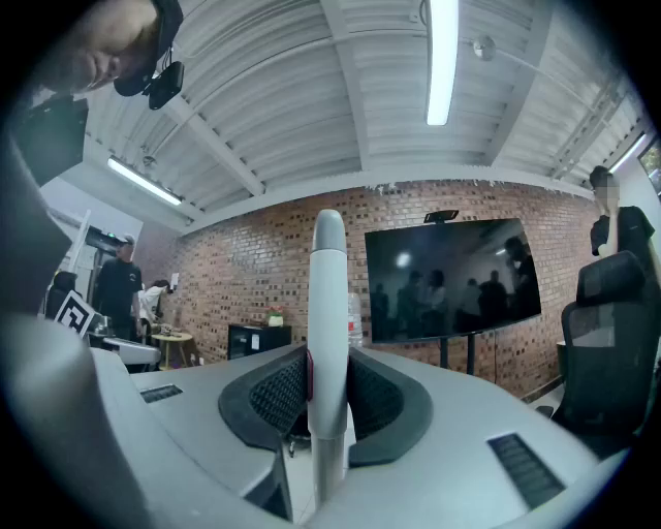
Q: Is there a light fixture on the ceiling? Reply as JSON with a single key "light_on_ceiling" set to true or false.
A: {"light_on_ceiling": true}
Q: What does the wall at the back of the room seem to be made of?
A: The back wall seems to be made of brick.
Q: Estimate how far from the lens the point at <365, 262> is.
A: About 1.45 m
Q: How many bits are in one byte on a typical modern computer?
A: Eight bits
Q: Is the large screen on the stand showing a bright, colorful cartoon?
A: No, the screen is dark and only shows reflections of the room.
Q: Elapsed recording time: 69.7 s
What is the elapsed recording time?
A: The elapsed recording time is 69.7 s.
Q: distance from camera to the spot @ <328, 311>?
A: About 0.08 m
